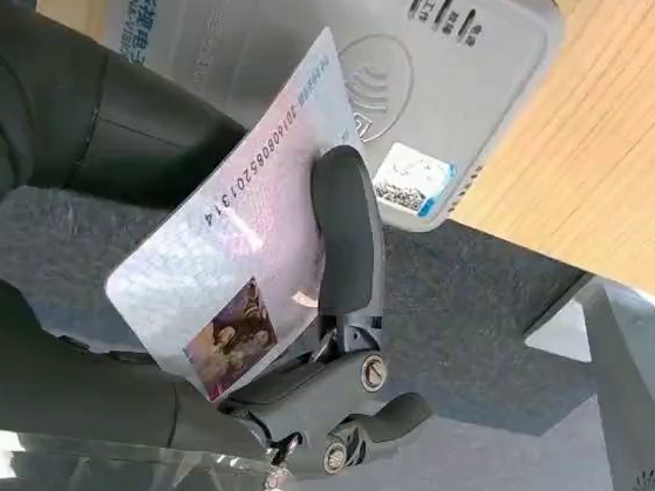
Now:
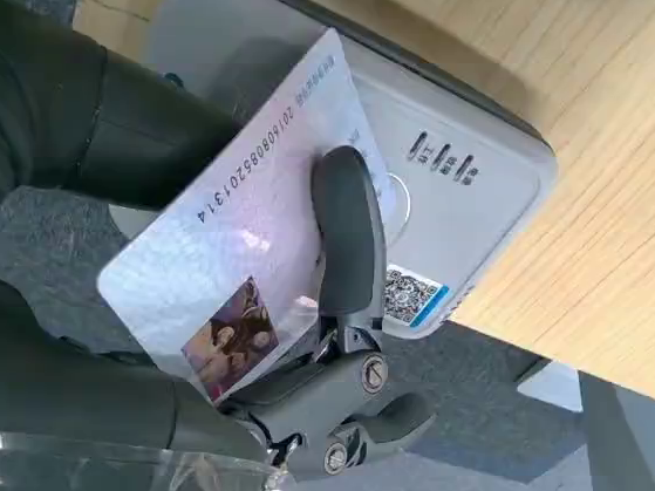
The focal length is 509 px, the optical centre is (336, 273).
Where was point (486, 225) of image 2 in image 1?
[492, 93]
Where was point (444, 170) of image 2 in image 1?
[446, 29]
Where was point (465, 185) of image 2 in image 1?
[469, 47]
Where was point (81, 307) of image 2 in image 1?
[86, 285]
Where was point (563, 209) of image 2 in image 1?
[569, 89]
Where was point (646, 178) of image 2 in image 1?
[654, 49]
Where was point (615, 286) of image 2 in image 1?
[625, 176]
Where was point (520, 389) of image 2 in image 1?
[528, 342]
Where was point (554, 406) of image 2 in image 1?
[563, 357]
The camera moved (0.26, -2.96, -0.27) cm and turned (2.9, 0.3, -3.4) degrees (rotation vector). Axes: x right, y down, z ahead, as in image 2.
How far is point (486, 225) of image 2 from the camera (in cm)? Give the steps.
Match in image 1: (492, 93)
Lens distortion: small
With the camera's turn undone = (492, 93) rotated by (-2.9, -0.3, 3.4) degrees = (496, 131)
Disparity in y = 131 - 225 = -94 px
Pixels from centre = 131 - 273 = -142 px
Depth = (focal length * move down - pixels from centre * move ahead) / disparity = (509 * (-2.96) - (-142) * (-0.27)) / (-94) = (-1506.64 - 38.34) / (-94) = -1544.98 / (-94) = 16.4 cm
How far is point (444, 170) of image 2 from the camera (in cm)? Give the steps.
Match in image 1: (446, 29)
Lens distortion: small
With the camera's turn undone = (446, 29) rotated by (-2.9, -0.3, 3.4) degrees = (454, 67)
Disparity in y = 67 - 170 = -103 px
Pixels from centre = 67 - 273 = -206 px
Depth = (focal length * move down - pixels from centre * move ahead) / disparity = (509 * (-2.96) - (-206) * (-0.27)) / (-103) = (-1506.64 - 55.62) / (-103) = -1562.26 / (-103) = 15.2 cm
